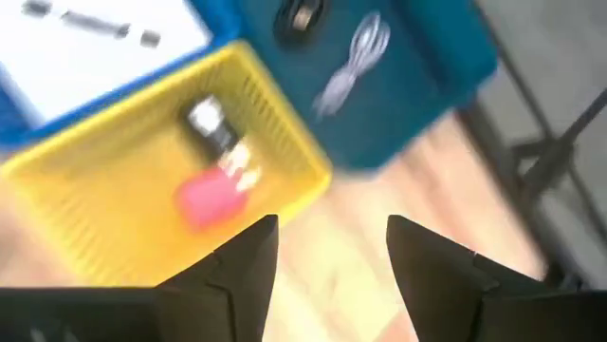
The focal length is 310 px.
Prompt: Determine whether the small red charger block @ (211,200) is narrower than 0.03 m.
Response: No.

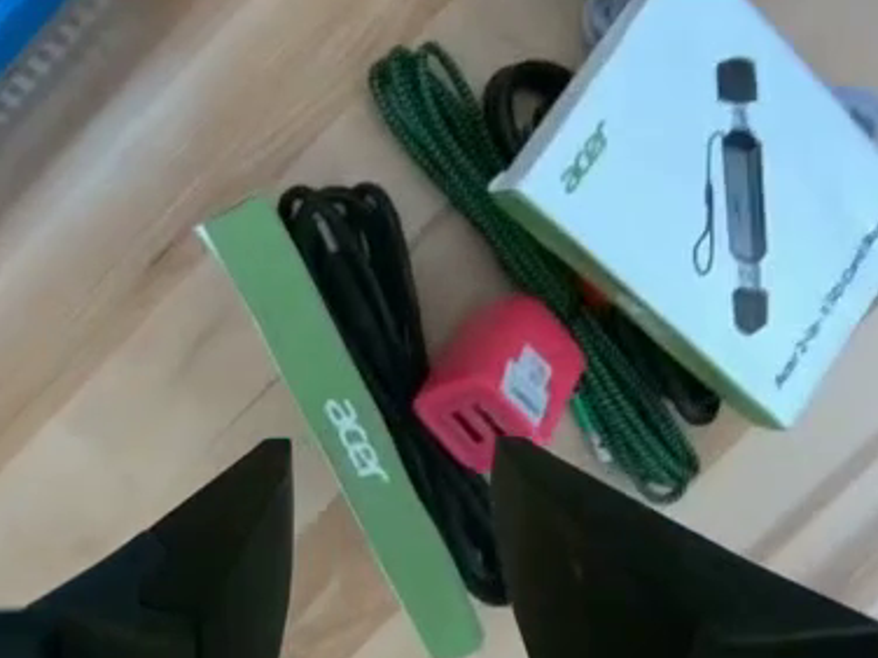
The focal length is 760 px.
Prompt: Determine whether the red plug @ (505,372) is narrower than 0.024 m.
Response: No.

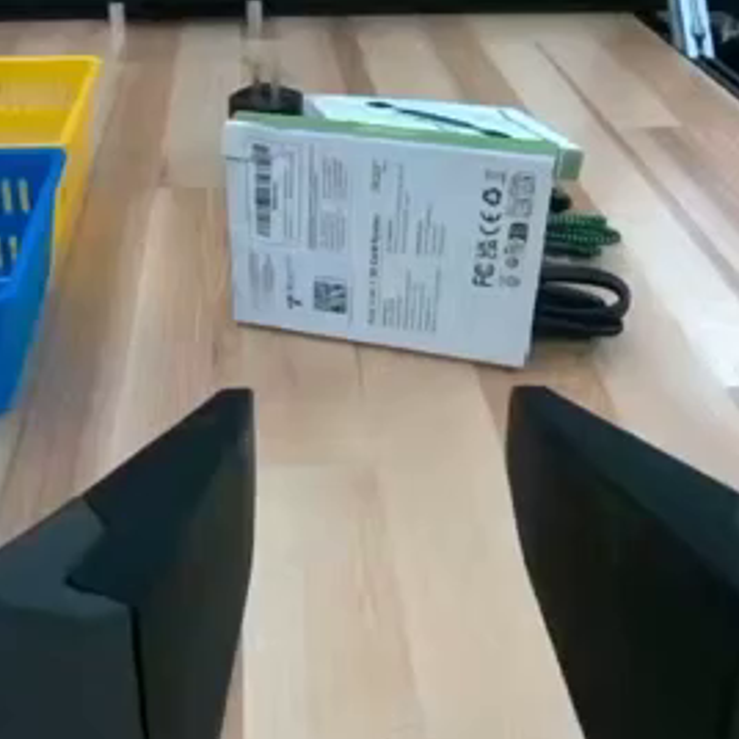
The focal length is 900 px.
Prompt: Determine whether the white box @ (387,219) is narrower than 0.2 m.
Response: Yes.

